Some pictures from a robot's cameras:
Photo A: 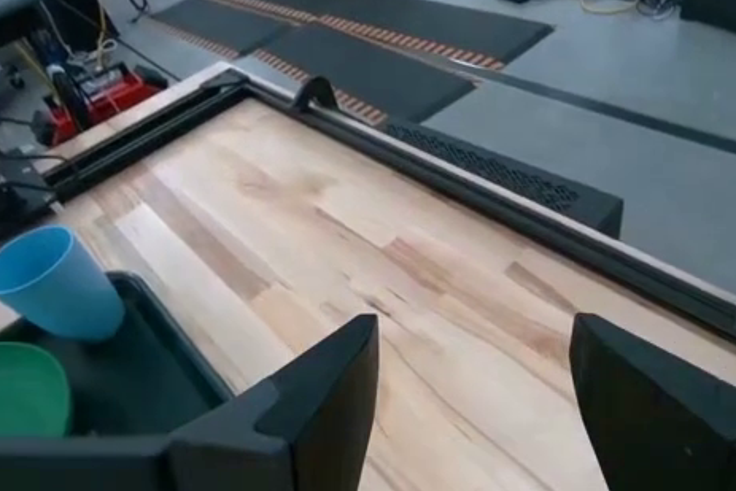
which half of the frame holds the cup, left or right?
Left
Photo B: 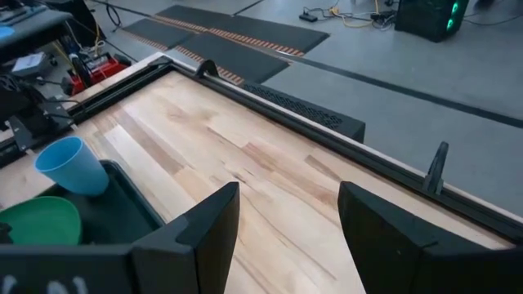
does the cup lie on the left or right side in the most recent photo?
Left
